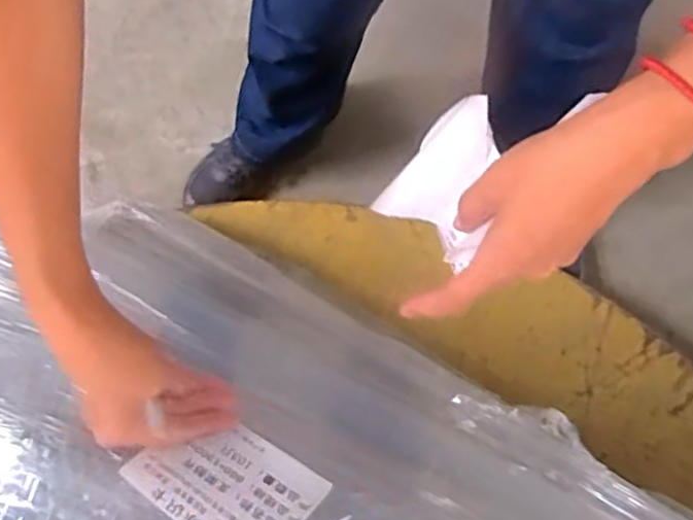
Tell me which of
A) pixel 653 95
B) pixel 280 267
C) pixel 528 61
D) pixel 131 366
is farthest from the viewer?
pixel 280 267

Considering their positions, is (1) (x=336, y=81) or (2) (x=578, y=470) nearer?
(2) (x=578, y=470)

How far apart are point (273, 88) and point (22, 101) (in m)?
0.623

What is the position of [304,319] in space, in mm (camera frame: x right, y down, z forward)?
(-59, 82, 979)

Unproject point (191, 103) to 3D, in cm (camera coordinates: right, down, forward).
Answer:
(-25.9, -25.9, 116.6)

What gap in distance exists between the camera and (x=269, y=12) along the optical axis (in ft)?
2.529

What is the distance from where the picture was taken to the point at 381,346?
953mm

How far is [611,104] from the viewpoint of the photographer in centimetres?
31.7

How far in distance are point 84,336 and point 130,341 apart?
0.024m

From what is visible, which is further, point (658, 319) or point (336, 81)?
point (658, 319)

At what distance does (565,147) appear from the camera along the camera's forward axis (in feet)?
1.067

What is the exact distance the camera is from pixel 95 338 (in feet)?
1.175

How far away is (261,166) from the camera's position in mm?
1071

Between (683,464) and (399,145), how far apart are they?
62.5 centimetres

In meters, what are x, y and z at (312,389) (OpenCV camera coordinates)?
(-0.046, 0.171, 0.932)

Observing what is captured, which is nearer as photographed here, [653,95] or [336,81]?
[653,95]

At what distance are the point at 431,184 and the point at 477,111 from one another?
0.057 meters

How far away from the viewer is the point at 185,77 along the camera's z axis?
116.8cm

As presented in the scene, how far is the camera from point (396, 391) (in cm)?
90.8

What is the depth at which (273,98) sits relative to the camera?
0.933 m

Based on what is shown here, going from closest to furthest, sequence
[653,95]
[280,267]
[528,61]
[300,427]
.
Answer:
1. [653,95]
2. [528,61]
3. [300,427]
4. [280,267]

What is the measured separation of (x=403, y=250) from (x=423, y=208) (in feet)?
1.908

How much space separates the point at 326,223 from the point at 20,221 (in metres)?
0.725
